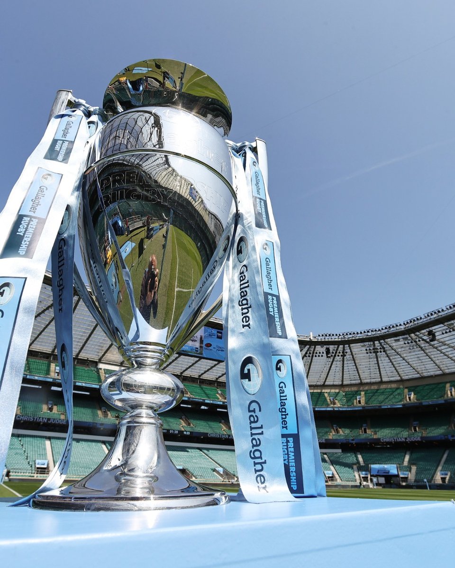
Physically, the trophy base at column 132, row 476 is about 0.245 m in length.
Of the trophy lid at column 168, row 91 and the trophy base at column 132, row 476, the camera is farther from the trophy lid.
The longest measurement of the trophy lid at column 168, row 91 is around 0.191 m.
Relative to the camera, the silver trophy at column 151, row 267 sits at a depth of 0.774 m.
